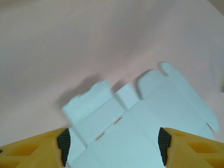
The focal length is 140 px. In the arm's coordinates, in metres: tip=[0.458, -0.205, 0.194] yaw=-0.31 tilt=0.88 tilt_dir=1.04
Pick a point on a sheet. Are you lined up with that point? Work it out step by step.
Sheet: at (147, 122)
Going straight down, the gripper lands at: (90, 139)
Error right in the image ≈ 0.114 m
Error up in the image ≈ 0.031 m
Image right, in the arm's axes = (cos(yaw), sin(yaw)) = (cos(-0.31), sin(-0.31)) = (0.952, -0.305)
Image up, in the arm's axes = (-sin(yaw), cos(yaw)) = (0.305, 0.952)
Move = error right · image right + error up · image up = 0.114 · (0.952, -0.305) + 0.031 · (0.305, 0.952) = (0.118, -0.005) m
New position = tip + move = (0.458, -0.205) + (0.118, -0.005) = (0.576, -0.210) m
Distance to move = √(0.118² + (-0.005)²) = 0.118 m
Lined up (within 0.02 m)? 0.118 ≥ 0.02, so no
